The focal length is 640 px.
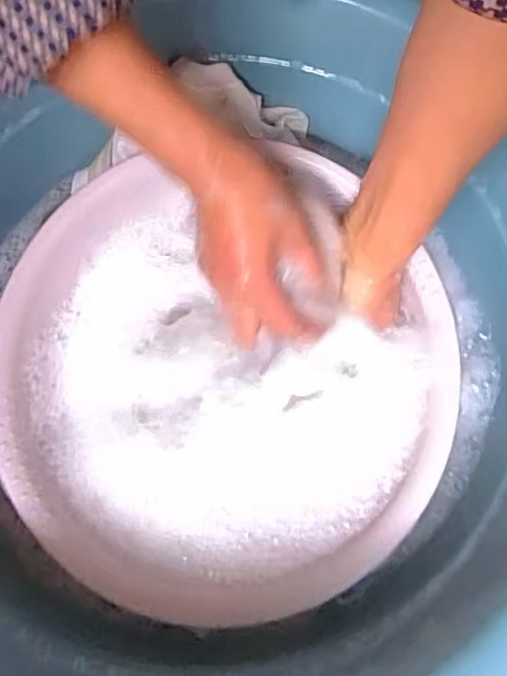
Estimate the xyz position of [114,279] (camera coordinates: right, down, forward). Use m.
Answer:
(-0.108, -0.051, 0.497)

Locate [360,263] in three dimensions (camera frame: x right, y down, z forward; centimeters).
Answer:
(6.8, -5.2, 40.7)

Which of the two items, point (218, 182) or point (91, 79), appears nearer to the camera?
point (91, 79)

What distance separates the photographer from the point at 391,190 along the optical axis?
368mm

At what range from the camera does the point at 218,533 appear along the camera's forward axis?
16.90 inches

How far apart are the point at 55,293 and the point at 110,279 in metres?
0.045

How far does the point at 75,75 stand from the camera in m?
0.314

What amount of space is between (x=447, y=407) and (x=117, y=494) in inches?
8.44

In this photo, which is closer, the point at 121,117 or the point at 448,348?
the point at 121,117

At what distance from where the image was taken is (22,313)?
446mm

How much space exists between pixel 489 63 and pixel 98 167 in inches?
14.08

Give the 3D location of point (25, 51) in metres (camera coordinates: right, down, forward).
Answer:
(-0.112, -0.141, 0.286)

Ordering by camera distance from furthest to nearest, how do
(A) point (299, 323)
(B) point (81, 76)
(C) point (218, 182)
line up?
(A) point (299, 323) > (C) point (218, 182) > (B) point (81, 76)

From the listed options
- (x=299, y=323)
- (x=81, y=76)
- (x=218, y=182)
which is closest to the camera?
(x=81, y=76)

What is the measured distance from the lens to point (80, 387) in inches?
18.82

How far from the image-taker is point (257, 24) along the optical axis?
467 mm

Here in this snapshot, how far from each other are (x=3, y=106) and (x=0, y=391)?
21.3cm

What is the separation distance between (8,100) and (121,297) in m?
0.177

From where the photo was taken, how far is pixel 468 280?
0.485m

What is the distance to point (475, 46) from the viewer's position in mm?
276

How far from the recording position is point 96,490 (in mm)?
442

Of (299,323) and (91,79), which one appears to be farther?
(299,323)

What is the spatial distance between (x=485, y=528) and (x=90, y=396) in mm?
267
